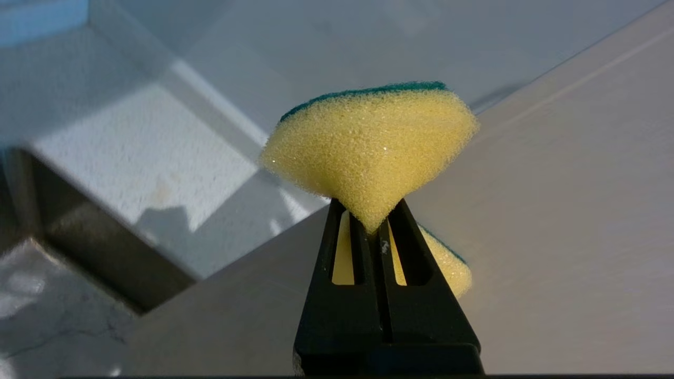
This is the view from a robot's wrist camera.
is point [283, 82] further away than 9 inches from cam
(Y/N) Y.
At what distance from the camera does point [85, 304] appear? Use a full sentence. Point [85, 304] has a depth from the camera of 17.1 inches.
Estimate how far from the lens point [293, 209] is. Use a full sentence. The depth at point [293, 209] is 15.8 inches.
